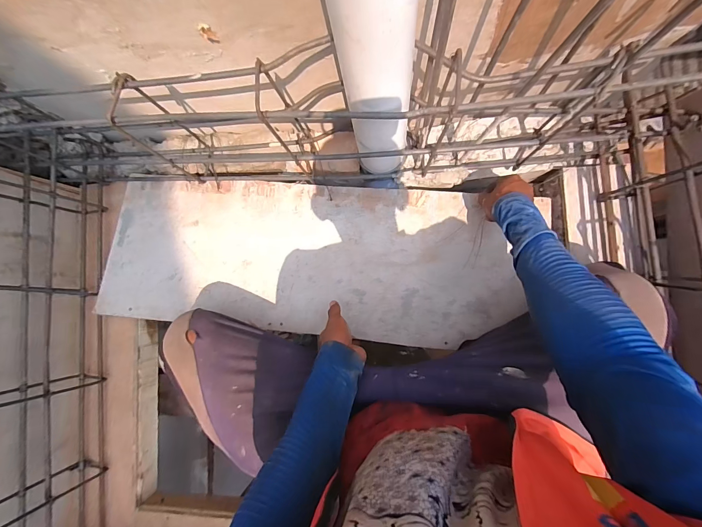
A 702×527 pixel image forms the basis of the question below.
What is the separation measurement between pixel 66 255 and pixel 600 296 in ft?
3.094

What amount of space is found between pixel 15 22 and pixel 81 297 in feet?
1.588

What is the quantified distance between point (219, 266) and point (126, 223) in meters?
0.231

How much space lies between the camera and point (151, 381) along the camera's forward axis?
72.8cm

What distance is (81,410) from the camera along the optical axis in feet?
2.186

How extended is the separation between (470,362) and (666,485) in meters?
0.269

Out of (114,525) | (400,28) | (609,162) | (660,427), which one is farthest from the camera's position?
(114,525)

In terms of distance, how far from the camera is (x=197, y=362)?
0.479 meters

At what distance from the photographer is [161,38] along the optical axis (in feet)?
1.513

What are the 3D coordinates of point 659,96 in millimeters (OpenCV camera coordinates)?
(493, -266, 505)

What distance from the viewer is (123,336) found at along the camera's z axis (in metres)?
0.690

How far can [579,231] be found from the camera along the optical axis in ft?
1.905

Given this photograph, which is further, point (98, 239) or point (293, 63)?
point (98, 239)

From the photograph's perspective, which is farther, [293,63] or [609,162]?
[609,162]

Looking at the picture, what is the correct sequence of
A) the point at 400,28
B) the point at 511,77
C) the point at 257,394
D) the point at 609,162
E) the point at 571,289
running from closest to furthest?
the point at 400,28, the point at 571,289, the point at 511,77, the point at 257,394, the point at 609,162

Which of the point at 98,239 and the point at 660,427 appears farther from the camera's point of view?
the point at 98,239

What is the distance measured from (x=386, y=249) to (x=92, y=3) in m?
0.550

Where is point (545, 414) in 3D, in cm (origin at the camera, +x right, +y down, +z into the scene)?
(24.7, 19.2, 40.2)

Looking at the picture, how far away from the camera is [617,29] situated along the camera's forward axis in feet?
1.588

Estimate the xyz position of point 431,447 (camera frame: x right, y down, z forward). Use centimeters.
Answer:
(7.7, 17.5, 30.2)

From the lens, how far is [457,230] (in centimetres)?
62.5

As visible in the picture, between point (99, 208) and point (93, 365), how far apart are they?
13.59 inches

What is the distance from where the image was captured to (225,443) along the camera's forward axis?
466 millimetres
